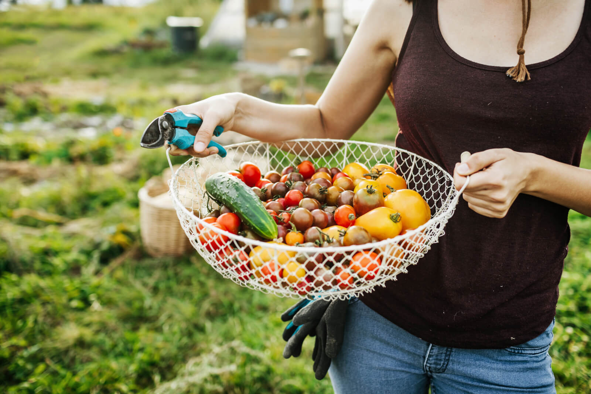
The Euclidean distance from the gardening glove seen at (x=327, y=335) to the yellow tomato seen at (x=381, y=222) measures 29.4 centimeters.
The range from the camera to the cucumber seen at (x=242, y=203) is 79.7 centimeters.
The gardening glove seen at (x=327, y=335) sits 96.5 centimeters from the camera.
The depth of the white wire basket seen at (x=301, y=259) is 72.0 centimeters.
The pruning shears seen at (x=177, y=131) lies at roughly 81.1 centimeters from the camera.
